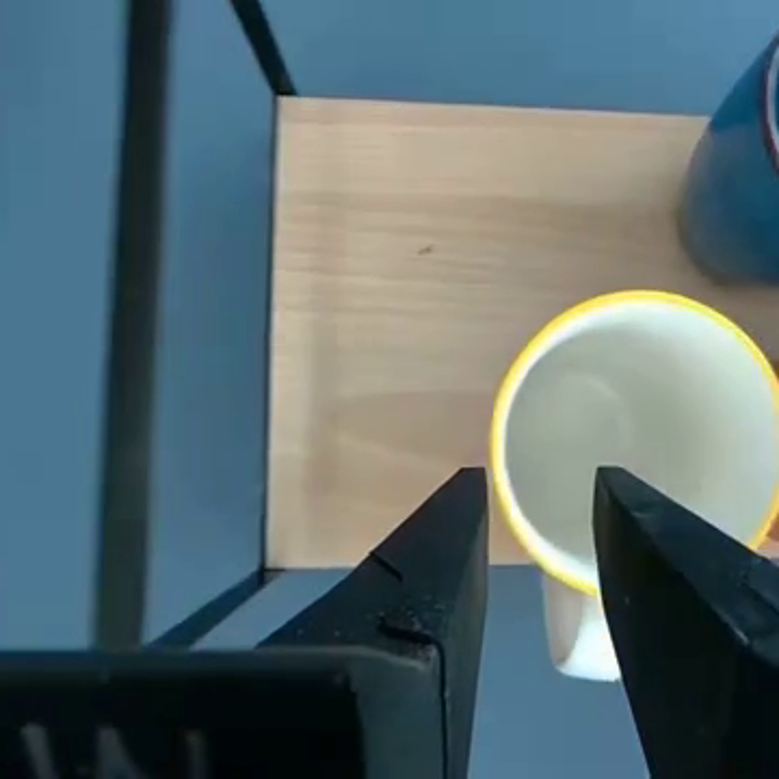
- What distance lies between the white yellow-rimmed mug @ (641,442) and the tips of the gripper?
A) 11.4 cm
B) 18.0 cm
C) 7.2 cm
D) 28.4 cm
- B)
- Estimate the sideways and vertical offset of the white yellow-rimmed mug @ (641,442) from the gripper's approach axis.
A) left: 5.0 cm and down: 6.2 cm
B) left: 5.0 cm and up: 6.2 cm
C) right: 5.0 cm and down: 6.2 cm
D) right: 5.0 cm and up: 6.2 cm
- C)
